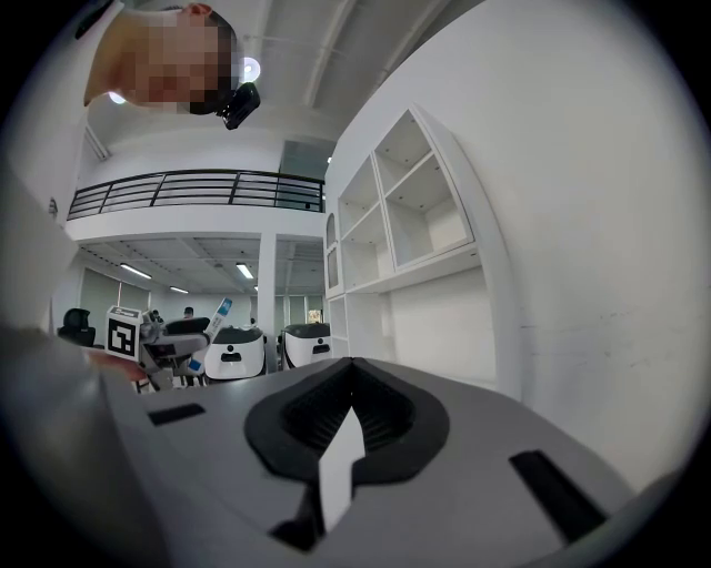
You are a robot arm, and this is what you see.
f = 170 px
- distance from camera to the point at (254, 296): 516 cm
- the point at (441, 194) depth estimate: 61 cm
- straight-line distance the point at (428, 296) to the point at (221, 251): 379 cm
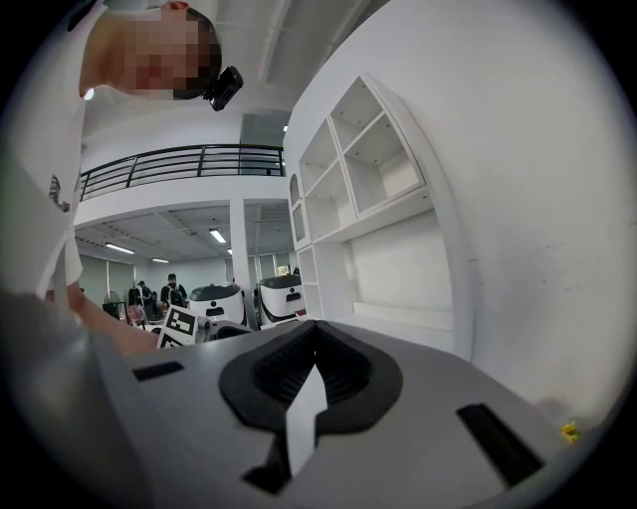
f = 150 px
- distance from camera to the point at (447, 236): 31 cm
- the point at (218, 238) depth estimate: 345 cm
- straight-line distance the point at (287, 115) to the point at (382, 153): 392 cm
